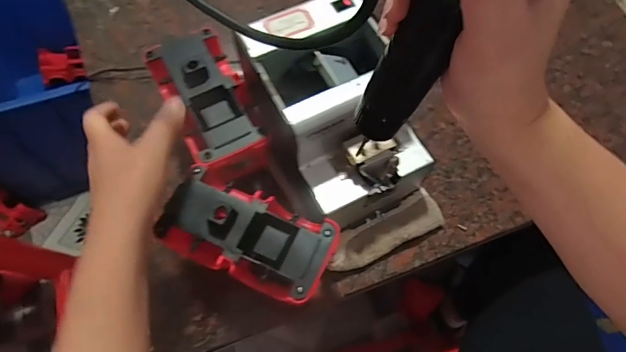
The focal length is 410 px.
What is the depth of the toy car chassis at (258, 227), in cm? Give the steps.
Opposite edges: (169, 197), (326, 268)
True size ≈ 15.2 cm
Apparent size = √((326 − 169)² + (268 − 197)²) = 172 px
Distance = focal length × true size / apparent size = 410 × 15.2 / 172 = 36.2 cm
